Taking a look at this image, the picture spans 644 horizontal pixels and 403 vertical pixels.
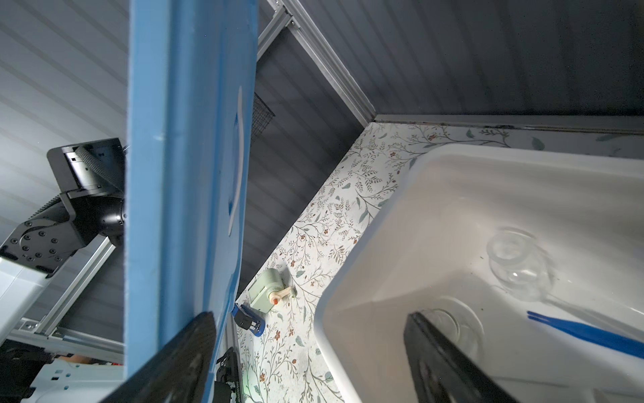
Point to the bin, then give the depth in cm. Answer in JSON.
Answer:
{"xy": [383, 223], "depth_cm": 24.7}

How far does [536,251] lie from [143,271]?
326mm

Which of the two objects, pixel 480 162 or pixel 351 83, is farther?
pixel 351 83

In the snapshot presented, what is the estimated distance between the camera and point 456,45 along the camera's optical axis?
1.265 ft

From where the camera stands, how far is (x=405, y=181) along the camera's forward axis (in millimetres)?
255

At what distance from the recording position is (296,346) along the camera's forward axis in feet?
1.509

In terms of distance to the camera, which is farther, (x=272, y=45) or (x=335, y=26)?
(x=272, y=45)

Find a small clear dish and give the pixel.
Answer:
(453, 324)

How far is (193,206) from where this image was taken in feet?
0.253

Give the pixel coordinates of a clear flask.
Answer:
[516, 268]

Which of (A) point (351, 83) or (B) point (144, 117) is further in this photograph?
(A) point (351, 83)

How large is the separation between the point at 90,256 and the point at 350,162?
736 millimetres

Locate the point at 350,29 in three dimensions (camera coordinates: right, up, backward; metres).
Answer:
(0.095, 0.365, -0.528)

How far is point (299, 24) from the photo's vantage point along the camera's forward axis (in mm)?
599

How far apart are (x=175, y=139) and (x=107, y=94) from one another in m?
0.637

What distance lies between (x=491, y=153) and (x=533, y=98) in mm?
291

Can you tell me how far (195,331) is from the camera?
0.078m

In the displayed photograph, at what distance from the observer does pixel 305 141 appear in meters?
0.723

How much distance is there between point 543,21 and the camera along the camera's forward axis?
28.5cm

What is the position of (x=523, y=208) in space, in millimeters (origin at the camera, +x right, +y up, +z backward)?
(203, -11, -214)
